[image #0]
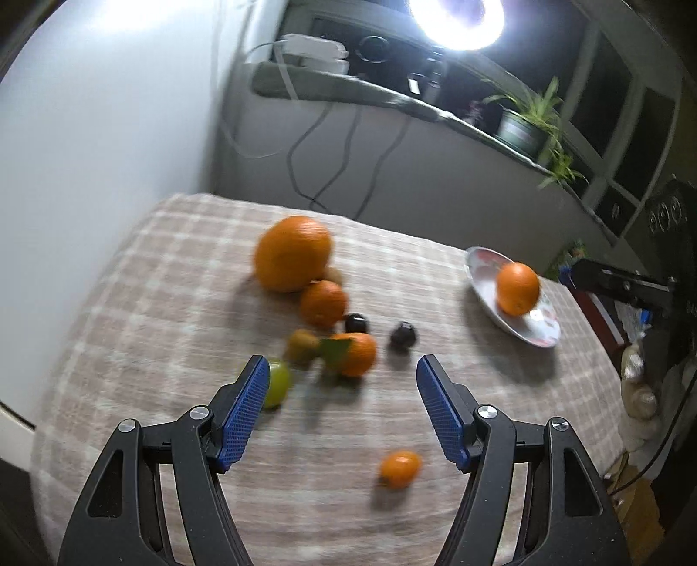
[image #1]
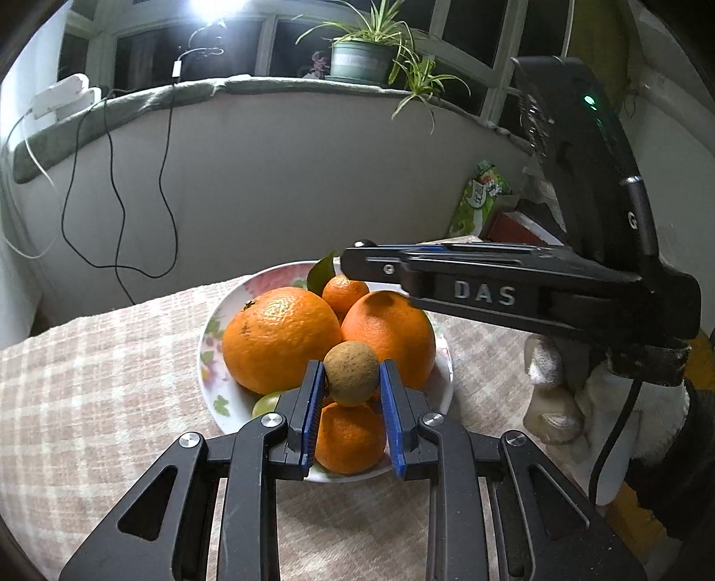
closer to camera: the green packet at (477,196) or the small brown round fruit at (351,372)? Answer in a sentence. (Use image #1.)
The small brown round fruit is closest.
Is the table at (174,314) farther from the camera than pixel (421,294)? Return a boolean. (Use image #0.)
False
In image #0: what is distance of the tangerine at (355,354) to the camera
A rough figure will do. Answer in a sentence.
I'd estimate 183 mm.
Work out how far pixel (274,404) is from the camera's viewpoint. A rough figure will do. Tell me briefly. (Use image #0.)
Depth: 159 mm.
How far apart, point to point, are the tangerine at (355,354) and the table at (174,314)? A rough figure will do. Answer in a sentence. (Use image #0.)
My estimate is 148 mm.
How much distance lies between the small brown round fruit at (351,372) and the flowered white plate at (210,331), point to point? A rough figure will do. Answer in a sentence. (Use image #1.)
That's roughly 113 mm.
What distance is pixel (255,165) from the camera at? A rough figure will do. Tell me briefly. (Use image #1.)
About 440 mm.
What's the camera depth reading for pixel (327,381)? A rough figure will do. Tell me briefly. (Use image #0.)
About 190 mm from the camera.
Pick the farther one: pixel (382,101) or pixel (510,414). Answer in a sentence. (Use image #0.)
I think pixel (382,101).
